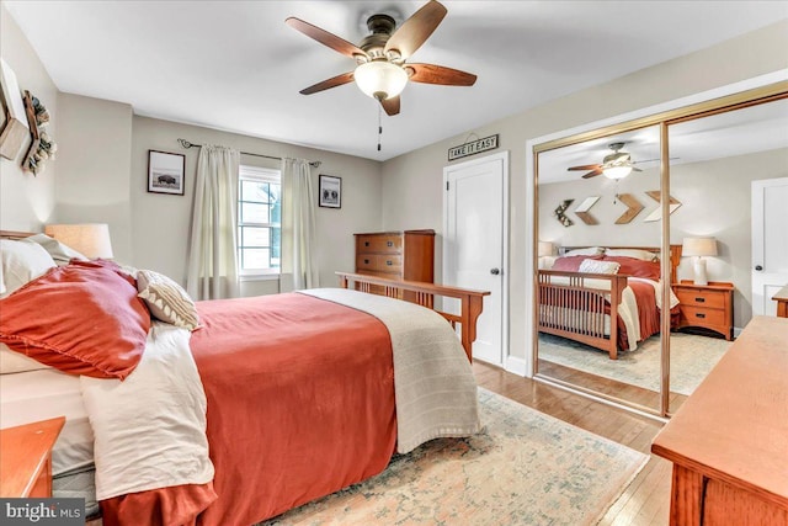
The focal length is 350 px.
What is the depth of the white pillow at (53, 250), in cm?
183.2
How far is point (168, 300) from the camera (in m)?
1.588
